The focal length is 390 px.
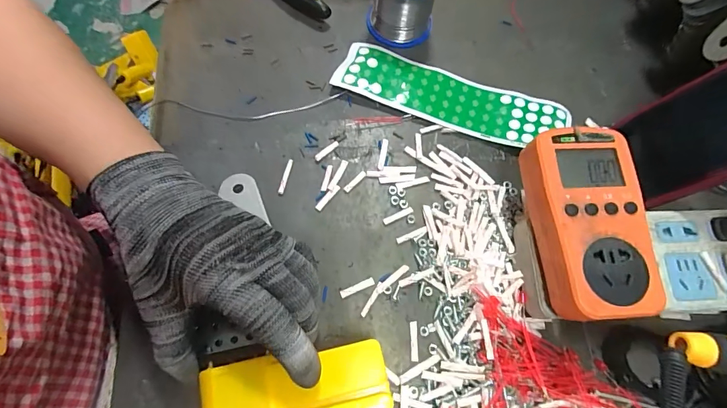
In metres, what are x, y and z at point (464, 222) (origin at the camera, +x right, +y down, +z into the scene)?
(0.082, 0.015, 0.313)

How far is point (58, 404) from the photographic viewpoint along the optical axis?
0.881 ft

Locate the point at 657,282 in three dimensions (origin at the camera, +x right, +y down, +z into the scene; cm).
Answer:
(18.3, 4.9, 24.0)

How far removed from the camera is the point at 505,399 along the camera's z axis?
0.867 feet

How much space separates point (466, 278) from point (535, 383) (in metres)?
0.085

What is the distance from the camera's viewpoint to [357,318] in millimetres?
291

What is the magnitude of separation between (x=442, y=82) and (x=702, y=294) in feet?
0.872

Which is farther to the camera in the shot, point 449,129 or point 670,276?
point 449,129

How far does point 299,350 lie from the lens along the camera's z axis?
20.4cm

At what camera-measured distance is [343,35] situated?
1.264 feet

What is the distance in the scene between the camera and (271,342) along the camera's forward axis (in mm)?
200

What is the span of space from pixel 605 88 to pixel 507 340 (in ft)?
0.902

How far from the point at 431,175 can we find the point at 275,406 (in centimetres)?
21.2

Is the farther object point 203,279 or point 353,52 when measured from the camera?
point 353,52

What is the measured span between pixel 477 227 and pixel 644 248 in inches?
4.31

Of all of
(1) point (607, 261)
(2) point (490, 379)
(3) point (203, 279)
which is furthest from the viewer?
(2) point (490, 379)

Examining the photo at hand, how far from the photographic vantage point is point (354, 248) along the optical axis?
1.017 feet

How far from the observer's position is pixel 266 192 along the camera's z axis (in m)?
0.320

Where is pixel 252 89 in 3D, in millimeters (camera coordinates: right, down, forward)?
(-104, -107, 360)

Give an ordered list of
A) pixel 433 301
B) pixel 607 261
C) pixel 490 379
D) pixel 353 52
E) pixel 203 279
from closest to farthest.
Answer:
pixel 203 279 < pixel 607 261 < pixel 490 379 < pixel 433 301 < pixel 353 52

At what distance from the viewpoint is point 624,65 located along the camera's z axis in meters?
0.395

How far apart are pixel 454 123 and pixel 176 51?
0.269 m

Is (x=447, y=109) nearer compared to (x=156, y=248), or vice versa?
(x=156, y=248)
